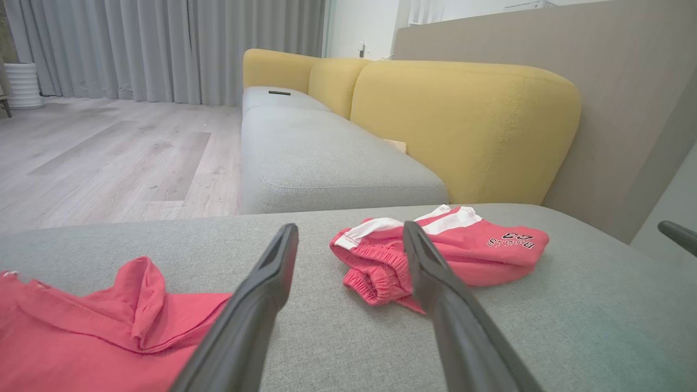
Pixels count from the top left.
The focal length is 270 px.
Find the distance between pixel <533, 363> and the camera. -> That's 23.2 centimetres.
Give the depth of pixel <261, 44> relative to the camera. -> Around 318.0 centimetres.
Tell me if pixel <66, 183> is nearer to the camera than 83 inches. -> yes
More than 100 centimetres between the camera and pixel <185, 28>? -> yes
